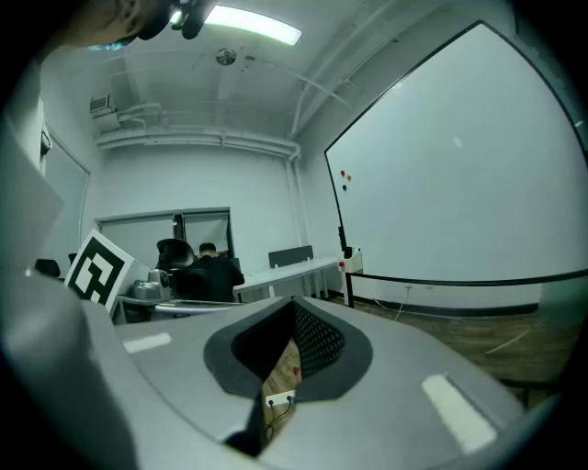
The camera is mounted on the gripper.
* **far object the spot at pixel 350,220 vs the spot at pixel 236,278:** the spot at pixel 236,278
* **distance the spot at pixel 236,278 to the spot at pixel 333,219:** 1.64 m
* **nearer to lens (the spot at pixel 333,219 / the spot at pixel 386,271):** the spot at pixel 386,271
* **greater camera distance (the spot at pixel 362,238, the spot at pixel 320,213):** the spot at pixel 320,213
* **measured depth of the spot at pixel 292,109:** 2.08 m
* **the spot at pixel 362,238 / the spot at pixel 320,213 distance:** 1.73 m
* **the spot at pixel 292,109–the spot at pixel 350,220 distance:** 2.57 m
